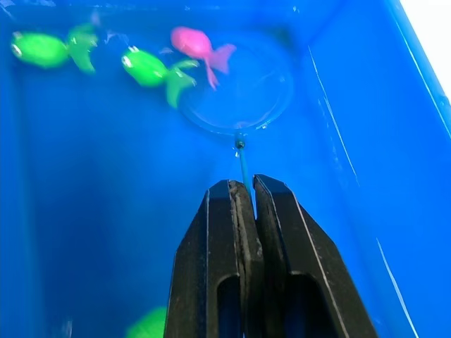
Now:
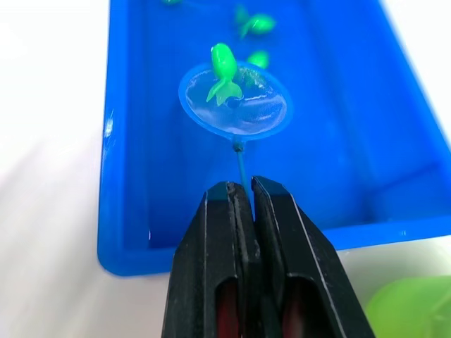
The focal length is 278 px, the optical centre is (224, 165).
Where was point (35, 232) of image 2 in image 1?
out of view
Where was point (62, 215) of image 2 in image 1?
out of view
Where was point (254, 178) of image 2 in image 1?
on the gripper
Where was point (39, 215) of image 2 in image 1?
out of view
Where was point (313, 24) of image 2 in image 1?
[305, 96]
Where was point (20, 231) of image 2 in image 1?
out of view
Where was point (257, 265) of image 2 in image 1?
on the gripper
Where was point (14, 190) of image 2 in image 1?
out of view
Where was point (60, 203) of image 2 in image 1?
out of view
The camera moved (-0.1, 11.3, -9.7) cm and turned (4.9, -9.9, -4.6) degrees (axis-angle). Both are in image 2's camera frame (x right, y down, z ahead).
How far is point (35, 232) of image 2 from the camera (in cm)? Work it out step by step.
Same point in image 1: out of view, so can't triangulate
Estimated depth ≈ 18.2 cm
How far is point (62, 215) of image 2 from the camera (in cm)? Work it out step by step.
Same point in image 1: out of view, so can't triangulate
Estimated depth ≈ 18.8 cm
